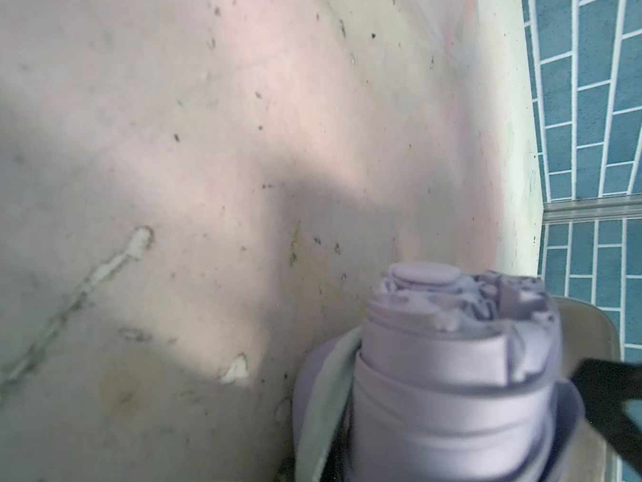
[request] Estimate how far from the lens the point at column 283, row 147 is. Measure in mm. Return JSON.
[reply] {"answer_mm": 94}
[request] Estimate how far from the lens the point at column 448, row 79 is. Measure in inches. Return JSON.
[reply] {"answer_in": 8.2}
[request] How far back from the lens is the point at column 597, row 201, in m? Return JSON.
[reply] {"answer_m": 0.687}
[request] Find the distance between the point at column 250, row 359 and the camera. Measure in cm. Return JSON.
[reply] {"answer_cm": 8.0}
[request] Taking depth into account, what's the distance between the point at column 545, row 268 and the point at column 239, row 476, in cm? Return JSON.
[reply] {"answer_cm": 80.8}
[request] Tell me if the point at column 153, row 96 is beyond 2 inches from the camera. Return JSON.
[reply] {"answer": true}
